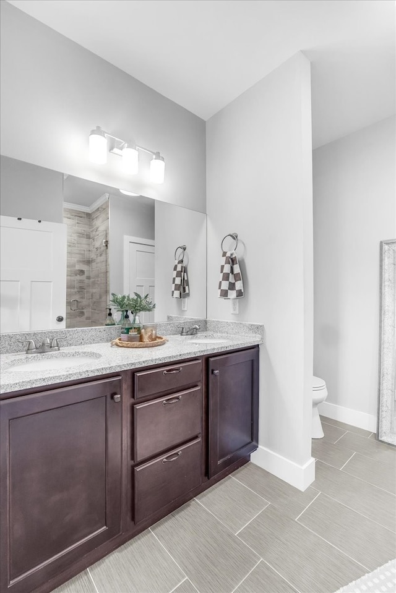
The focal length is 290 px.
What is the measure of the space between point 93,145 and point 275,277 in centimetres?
148

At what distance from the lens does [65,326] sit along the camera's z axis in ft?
5.78

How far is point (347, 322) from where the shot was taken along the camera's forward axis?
2.73 metres

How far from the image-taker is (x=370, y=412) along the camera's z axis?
8.39ft

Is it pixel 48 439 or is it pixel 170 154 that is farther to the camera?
pixel 170 154

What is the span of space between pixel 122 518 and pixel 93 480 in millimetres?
291

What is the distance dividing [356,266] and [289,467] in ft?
5.99

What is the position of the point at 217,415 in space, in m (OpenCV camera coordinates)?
(0.12, 0.74, 1.78)

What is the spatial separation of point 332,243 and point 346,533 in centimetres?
230

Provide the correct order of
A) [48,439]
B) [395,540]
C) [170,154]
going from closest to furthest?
[48,439] < [395,540] < [170,154]

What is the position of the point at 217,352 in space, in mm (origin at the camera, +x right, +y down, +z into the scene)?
(121, 345, 1765)

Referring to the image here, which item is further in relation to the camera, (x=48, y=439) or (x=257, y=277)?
(x=257, y=277)

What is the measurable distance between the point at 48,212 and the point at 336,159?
266 centimetres

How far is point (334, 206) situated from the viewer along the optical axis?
2822 mm

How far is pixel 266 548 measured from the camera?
138 cm

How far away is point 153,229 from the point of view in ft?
7.26

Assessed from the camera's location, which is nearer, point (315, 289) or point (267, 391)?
point (267, 391)

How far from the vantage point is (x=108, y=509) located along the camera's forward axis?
129 cm

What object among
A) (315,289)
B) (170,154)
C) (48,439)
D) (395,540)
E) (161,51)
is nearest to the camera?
(48,439)

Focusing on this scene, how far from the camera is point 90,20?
1.65 meters

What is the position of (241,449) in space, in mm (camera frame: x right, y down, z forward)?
(300, 1051, 1961)

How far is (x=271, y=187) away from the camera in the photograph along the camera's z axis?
79.8 inches

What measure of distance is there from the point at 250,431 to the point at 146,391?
3.31 feet
